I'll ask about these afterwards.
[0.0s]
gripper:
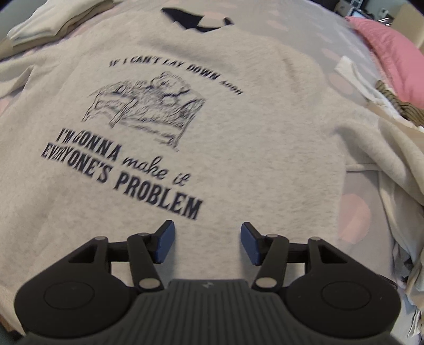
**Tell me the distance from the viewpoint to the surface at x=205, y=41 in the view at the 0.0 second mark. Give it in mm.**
259mm

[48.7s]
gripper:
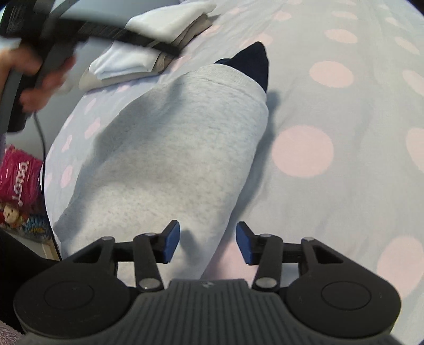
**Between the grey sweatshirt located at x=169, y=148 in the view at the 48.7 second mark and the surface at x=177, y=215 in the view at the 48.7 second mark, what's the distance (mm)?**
62mm

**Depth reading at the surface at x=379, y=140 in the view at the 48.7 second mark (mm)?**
169mm

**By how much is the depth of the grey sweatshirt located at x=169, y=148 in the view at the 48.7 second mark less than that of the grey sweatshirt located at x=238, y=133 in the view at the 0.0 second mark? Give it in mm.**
40mm

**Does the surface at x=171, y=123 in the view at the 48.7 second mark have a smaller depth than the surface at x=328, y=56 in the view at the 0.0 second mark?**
yes

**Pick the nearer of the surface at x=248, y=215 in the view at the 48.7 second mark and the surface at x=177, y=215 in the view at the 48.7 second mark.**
the surface at x=177, y=215 in the view at the 48.7 second mark

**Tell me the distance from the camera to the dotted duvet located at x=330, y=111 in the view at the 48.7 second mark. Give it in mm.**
208mm

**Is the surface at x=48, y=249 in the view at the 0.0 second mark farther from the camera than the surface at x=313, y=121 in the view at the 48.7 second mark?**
no

